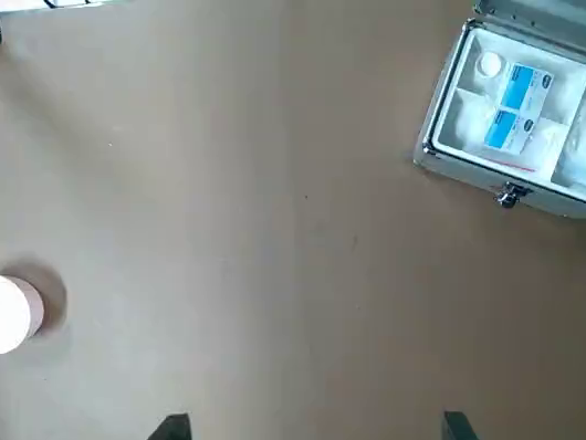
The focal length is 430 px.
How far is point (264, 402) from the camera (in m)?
0.65
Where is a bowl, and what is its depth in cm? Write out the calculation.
Location: (7, 314)
Edge pixels: (17, 278), (17, 347)
Size in pixels = 347 - 278 = 69 px
True size ≈ 10.4 cm
Distance from the camera = focal length · true size / size in pixels = 430 · 10.4 / 69 = 64.8 cm
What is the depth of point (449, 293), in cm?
62.3
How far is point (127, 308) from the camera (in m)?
0.65
